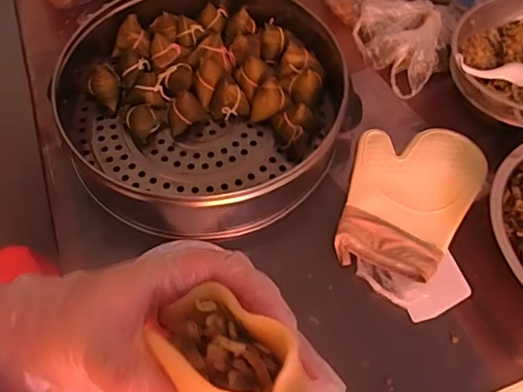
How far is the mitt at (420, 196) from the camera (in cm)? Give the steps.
Edge pixels: (432, 129), (397, 276)
Real size ≈ 22.9 cm
Size in the image = √((432 - 397)² + (276 - 129)²) = 151 px
Focal length ≈ 490 px
Distance = focal length · real size / size in the image = 490 · 22.9 / 151 = 74.3 cm
